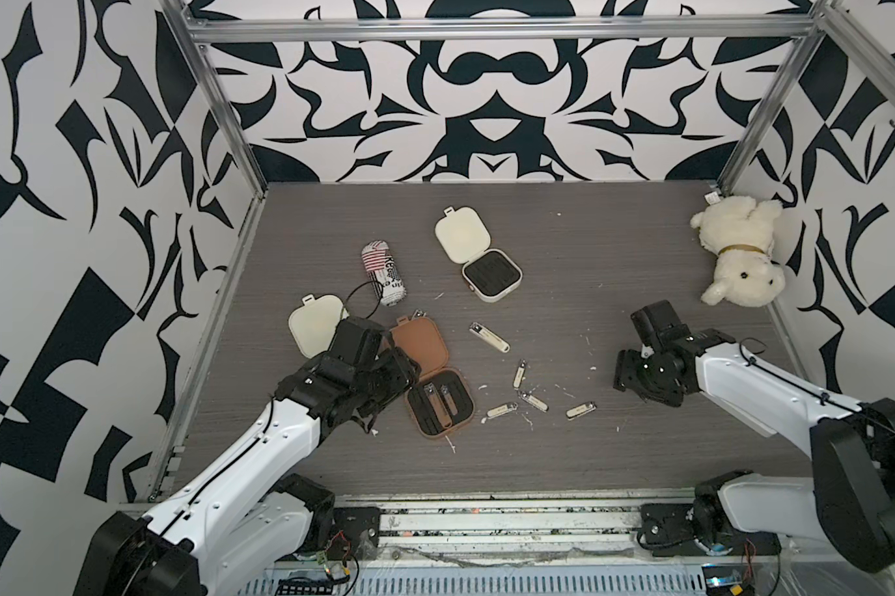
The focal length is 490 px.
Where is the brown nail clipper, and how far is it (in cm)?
(429, 389), 88.2 cm
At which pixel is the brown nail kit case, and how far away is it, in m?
(440, 405), 0.867 m
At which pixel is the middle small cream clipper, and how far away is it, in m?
(537, 402), 0.880 m
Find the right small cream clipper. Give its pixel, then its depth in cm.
(580, 410), 87.1 cm
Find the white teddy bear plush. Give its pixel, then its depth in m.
(737, 230), 1.030 m
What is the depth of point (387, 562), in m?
0.73
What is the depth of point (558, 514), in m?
0.78
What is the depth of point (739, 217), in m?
1.04
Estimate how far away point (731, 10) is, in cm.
94.1
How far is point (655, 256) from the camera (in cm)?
108.6
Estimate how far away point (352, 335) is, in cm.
65.0
